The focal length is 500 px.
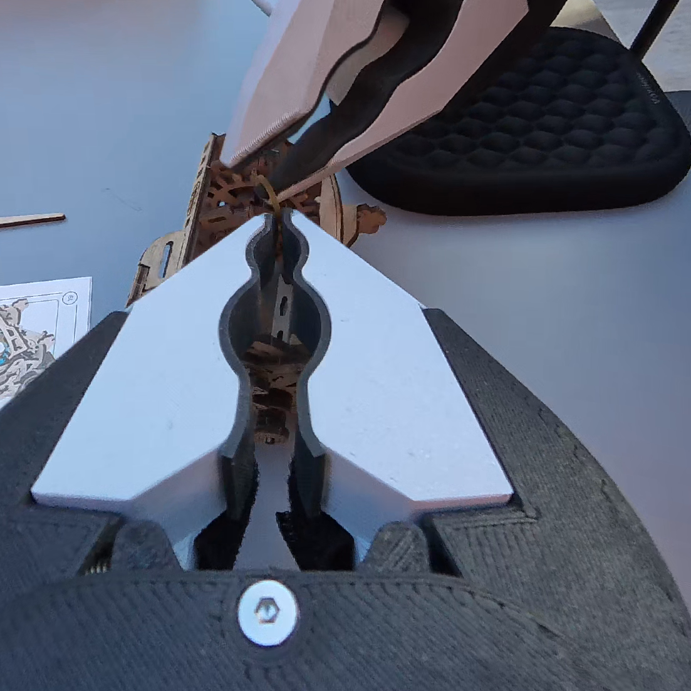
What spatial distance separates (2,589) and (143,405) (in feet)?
0.09

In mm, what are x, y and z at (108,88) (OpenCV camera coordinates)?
(-135, -147, 252)

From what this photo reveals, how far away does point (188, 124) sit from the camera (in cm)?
25.0

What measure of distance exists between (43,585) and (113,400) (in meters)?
0.03

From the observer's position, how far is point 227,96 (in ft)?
0.86

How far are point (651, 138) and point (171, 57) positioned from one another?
0.870 ft

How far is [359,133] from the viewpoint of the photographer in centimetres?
14.1

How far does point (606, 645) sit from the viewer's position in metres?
0.06

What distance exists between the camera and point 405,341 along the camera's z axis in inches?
3.62

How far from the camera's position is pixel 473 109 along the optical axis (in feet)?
0.84

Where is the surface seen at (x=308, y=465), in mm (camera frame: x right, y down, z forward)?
(-6, 16, 77)

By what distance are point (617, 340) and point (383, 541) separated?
0.678 ft

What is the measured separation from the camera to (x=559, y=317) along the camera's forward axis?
0.24 metres

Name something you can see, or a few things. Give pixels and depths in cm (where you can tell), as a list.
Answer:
- grey table (7, 64): 24.9 cm
- partly built wooden model (355, 217): 18.3 cm
- thin slotted wooden strip (284, 306)

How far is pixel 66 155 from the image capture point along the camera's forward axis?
0.23 metres
